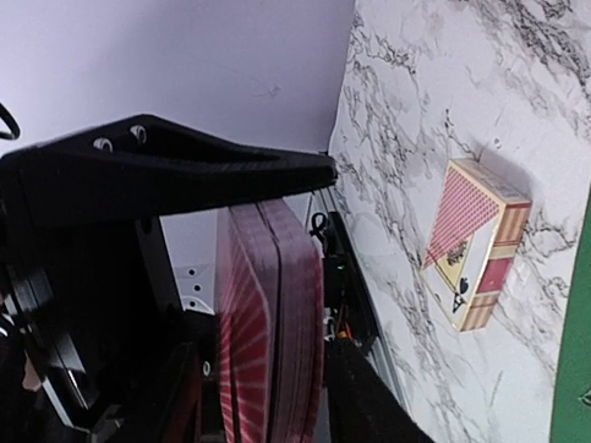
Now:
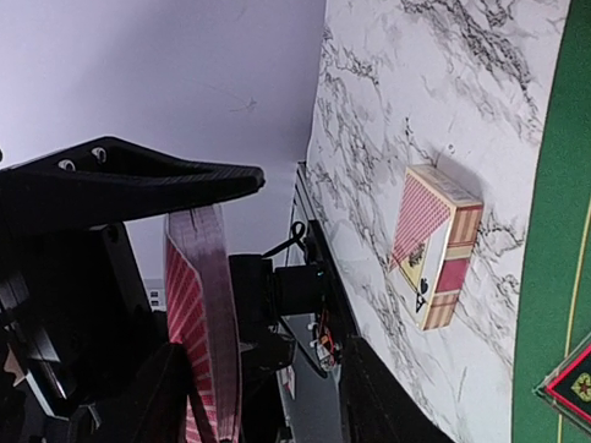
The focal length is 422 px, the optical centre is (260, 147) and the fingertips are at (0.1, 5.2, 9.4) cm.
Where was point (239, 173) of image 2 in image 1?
[312, 161]
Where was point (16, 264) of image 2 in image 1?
[38, 260]
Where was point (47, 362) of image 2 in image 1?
[68, 371]
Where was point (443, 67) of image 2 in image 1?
[491, 58]
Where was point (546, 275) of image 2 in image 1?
out of view
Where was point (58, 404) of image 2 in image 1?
[77, 414]
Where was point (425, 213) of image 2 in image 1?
[469, 209]
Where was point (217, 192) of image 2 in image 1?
[288, 183]
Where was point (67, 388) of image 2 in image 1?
[89, 397]
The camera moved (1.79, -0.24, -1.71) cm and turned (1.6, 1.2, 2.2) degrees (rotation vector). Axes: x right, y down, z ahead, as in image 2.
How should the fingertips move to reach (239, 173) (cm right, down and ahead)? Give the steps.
Match in image 1: (312, 161)
Lens distortion: small
Corrected for the turn = (312, 161) rotated by (-1.6, -1.2, -2.2) degrees = (304, 171)
Shift in x = 304 - 239 = 65 px
Pixels from centre = 304 - 260 = 44 px
Depth = (focal length * move right - pixels from centre * move ahead) / shift = (422 * 1.79 - 44 * (-1.71)) / 65 = (755.38 - (-75.24)) / 65 = 830.62 / 65 = 12.8 cm
Right of the camera = (x - centre x) * depth / focal length = (239 - 260) * 12.8 / 422 = -0.6 cm
Down from the camera = (y - centre y) * depth / focal length = (173 - 147) * 12.8 / 422 = 0.8 cm
Offset = (right, down, depth) - fingertips = (-0.6, 0.8, 12.8) - (0.1, 5.2, 9.4) = (-0.7, -4.4, 3.4) cm
Between the fingers? no
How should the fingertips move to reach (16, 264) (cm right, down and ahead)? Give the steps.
Match in image 1: (38, 260)
Lens distortion: too large to triangulate
Depth: about 11.6 cm
Right of the camera: about -7.8 cm
Down from the camera: about 3.8 cm
Offset = (right, down, depth) - fingertips = (-7.8, 3.8, 11.6) - (0.1, 5.2, 9.4) = (-7.9, -1.4, 2.2) cm
Between the fingers? no
